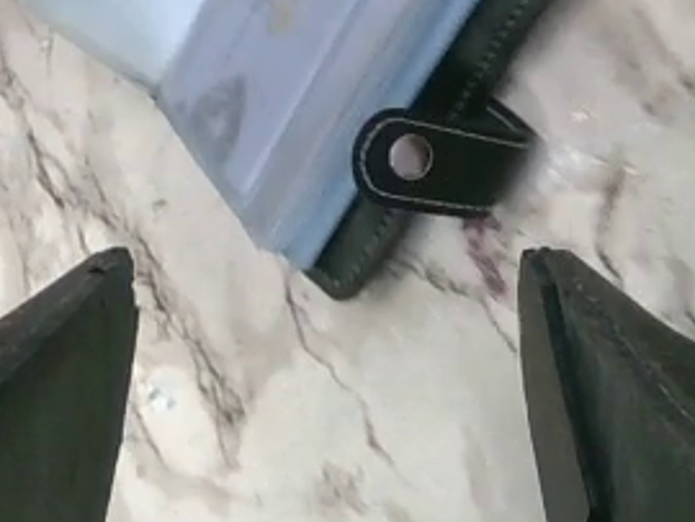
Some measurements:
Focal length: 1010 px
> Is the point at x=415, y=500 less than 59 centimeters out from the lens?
yes
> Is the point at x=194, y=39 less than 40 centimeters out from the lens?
yes
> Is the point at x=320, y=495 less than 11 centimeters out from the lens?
no
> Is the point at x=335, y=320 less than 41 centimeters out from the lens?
yes
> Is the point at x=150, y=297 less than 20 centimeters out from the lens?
no
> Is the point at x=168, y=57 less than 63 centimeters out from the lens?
yes
